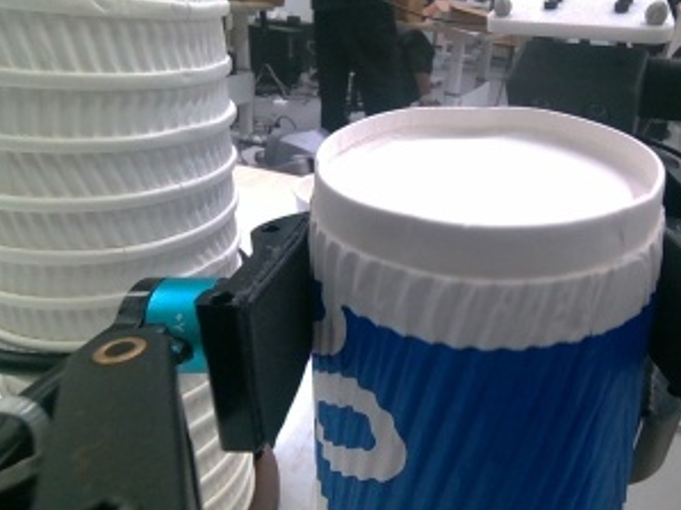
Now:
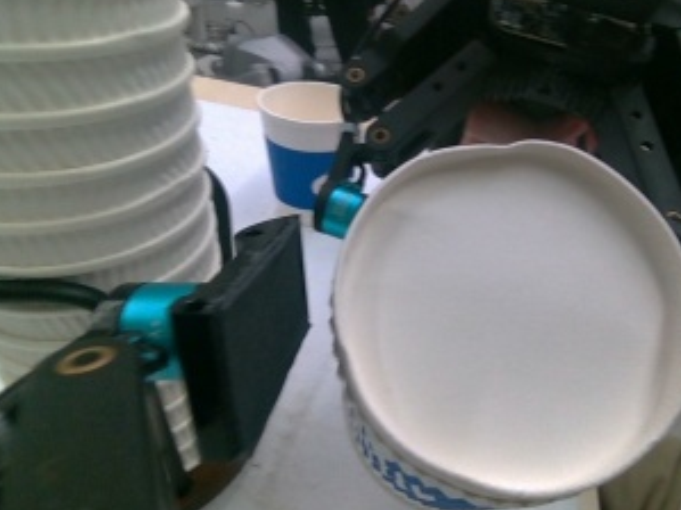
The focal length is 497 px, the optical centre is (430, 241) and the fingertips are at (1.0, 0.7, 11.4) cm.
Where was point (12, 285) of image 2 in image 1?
[46, 358]
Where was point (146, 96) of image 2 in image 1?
[191, 183]
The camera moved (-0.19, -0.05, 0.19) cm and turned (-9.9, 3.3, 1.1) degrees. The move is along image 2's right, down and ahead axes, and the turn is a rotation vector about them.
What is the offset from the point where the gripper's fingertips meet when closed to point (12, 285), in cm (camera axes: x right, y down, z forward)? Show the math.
Same point in image 1: (46, 358)
Lens distortion: small
Without the rotation = (46, 358) rotated by (9.9, -3.3, -1.1) degrees = (11, 281)
Parallax in y = 281 - 285 = -4 px, too small to triangulate
Depth by eye ≈ 13.2 cm
Right of the camera ≈ -11.3 cm
Down from the camera ≈ 1.2 cm
From the fingertips = (right, down, depth) - fingertips = (-11.3, 1.2, 13.2) - (1.0, 0.7, 11.4) = (-12.3, 0.5, 1.8) cm
Between the fingers? no
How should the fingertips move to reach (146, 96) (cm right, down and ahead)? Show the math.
Same point in image 1: (191, 183)
Lens distortion: small
Without the rotation = (191, 183) rotated by (9.9, -3.3, -1.1) degrees = (143, 95)
Parallax in x = 143 - 146 = -3 px, too small to triangulate
Depth by eye ≈ 12.8 cm
Right of the camera = (x - centre x) · depth / focal length = (146 - 430) · 12.8 / 497 = -7.3 cm
Down from the camera = (y - centre y) · depth / focal length = (96 - 241) · 12.8 / 497 = -3.7 cm
From the fingertips = (right, down, depth) - fingertips = (-7.3, -3.7, 12.8) - (1.0, 0.7, 11.4) = (-8.3, -4.4, 1.4) cm
Between the fingers? no
